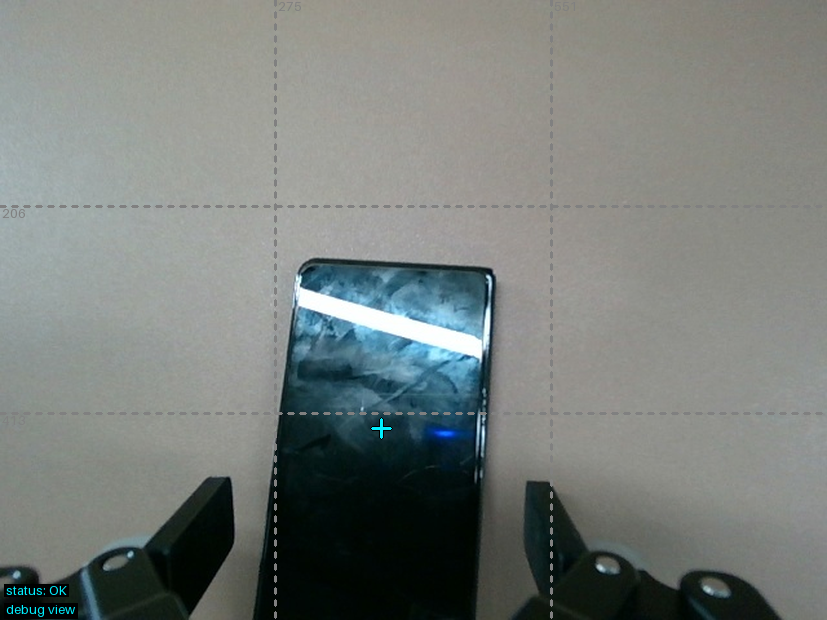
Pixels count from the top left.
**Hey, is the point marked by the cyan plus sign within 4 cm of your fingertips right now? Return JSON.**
{"value": true}

